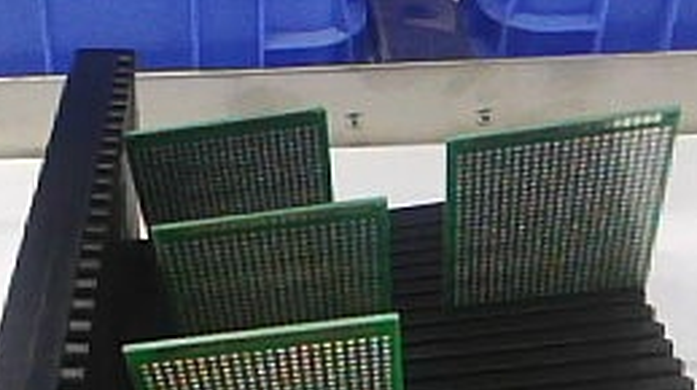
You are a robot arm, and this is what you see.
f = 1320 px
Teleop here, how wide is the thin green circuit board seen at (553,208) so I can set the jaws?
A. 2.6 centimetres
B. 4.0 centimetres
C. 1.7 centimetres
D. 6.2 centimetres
D
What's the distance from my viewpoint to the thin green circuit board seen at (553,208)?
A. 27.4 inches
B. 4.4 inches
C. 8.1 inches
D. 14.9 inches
D
